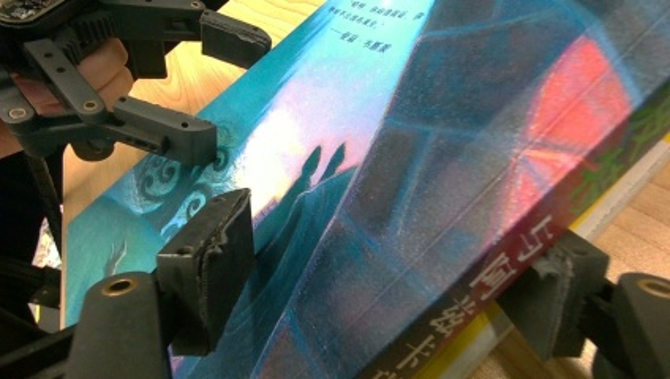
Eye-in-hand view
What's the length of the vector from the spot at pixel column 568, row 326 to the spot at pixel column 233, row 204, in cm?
7.8 cm
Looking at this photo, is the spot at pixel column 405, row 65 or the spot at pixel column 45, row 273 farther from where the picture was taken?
the spot at pixel column 45, row 273
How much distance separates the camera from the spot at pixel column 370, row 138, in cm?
9.8 cm
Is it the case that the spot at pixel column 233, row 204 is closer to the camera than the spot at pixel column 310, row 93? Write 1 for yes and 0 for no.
1
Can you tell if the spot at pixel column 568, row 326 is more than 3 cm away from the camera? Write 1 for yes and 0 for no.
1
